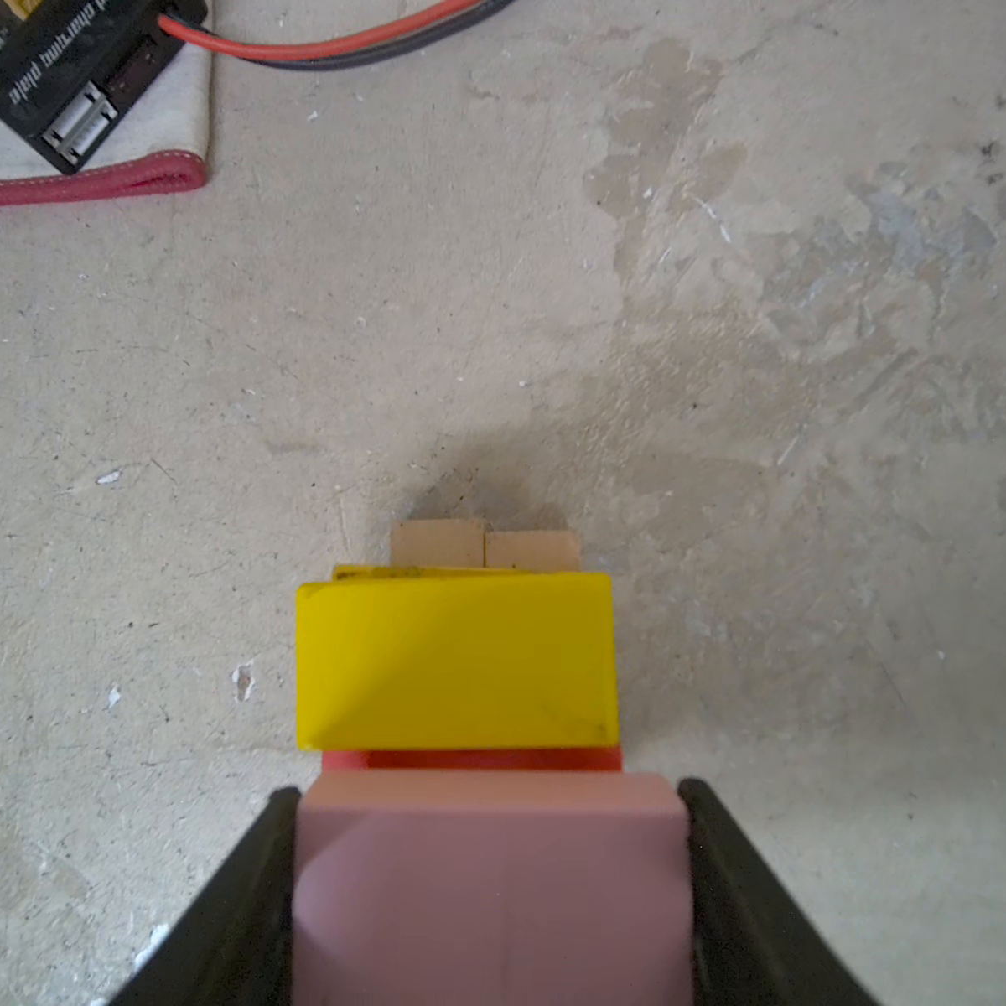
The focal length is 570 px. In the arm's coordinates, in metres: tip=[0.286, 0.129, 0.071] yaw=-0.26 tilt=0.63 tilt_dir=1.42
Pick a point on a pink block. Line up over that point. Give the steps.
Pink block: pixel (489, 889)
Spot straight below the gripper: (472, 824)
Offset right in the image: about 0.003 m
Offset up in the image: about -0.003 m
Image right, in the arm's axes = (cos(yaw), sin(yaw)) = (cos(-0.26), sin(-0.26)) = (0.966, -0.257)
Image up, in the arm's axes = (-sin(yaw), cos(yaw)) = (0.257, 0.966)
Move = offset right * image right + offset up * image up = 0.003 * (0.966, -0.257) + (-0.003) * (0.257, 0.966) = (0.002, -0.004) m
Target = tip + move = (0.286, 0.129) + (0.002, -0.004) = (0.288, 0.125) m
Distance to move = sqrt(0.002^2 + (-0.004)^2) = 0.004 m
Lined up before moving (within 0.02 m)? 0.004 < 0.02, so yes
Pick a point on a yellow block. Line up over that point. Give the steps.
Yellow block: pixel (432, 661)
Spot straight below the gripper: (472, 824)
Offset right in the image: about -0.007 m
Offset up in the image: about 0.024 m
Image right, in the arm's axes = (cos(yaw), sin(yaw)) = (cos(-0.26), sin(-0.26)) = (0.966, -0.257)
Image up, in the arm's axes = (-sin(yaw), cos(yaw)) = (0.257, 0.966)
Move = offset right * image right + offset up * image up = -0.007 * (0.966, -0.257) + 0.024 * (0.257, 0.966) = (-0.001, 0.025) m
Target = tip + move = (0.286, 0.129) + (-0.001, 0.025) = (0.285, 0.154) m
Distance to move = sqrt((-0.001)^2 + 0.025^2) = 0.025 m
Lined up before moving (within 0.02 m)? 0.025 >= 0.02, so no
